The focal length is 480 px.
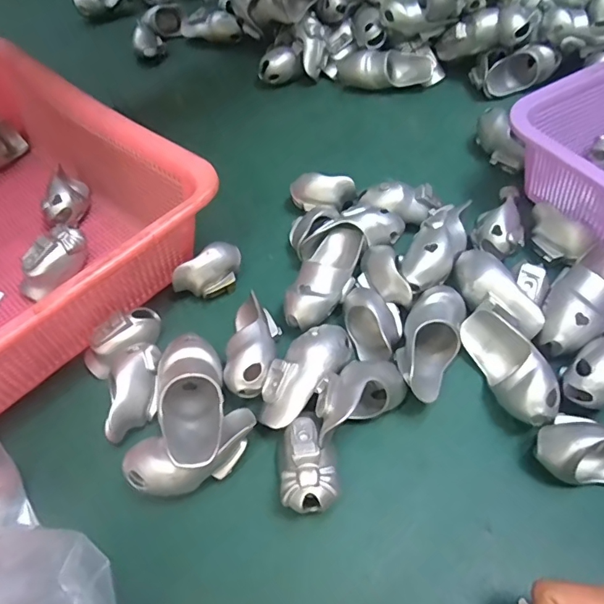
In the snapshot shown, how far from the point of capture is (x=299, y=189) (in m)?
0.420

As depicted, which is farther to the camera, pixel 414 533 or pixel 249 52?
pixel 249 52

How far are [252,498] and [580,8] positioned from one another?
543mm

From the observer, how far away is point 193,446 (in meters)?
0.284

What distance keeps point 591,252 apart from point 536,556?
0.718 ft

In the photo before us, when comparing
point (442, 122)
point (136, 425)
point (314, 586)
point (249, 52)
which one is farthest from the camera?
point (249, 52)

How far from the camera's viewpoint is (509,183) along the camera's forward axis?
17.13 inches

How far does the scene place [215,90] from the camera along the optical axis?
56.4 cm

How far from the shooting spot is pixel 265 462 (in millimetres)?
300

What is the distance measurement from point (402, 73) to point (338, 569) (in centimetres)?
49.4

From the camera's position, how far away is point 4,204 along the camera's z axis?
462 mm

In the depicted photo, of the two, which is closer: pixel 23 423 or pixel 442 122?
pixel 23 423

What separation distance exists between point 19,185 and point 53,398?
0.251 meters

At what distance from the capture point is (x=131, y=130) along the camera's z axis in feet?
1.244

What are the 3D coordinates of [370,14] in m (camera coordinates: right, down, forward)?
(0.074, -0.311, 0.521)

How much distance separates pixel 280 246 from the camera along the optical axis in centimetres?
41.5

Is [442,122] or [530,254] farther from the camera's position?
[442,122]

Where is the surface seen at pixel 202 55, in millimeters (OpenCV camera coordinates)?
(-125, -309, 605)

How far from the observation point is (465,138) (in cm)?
47.6

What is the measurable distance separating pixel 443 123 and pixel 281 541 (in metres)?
0.430

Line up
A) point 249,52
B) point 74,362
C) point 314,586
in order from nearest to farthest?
1. point 314,586
2. point 74,362
3. point 249,52

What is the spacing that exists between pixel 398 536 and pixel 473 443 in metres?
0.076

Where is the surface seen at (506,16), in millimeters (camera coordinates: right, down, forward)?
(202, -281, 476)
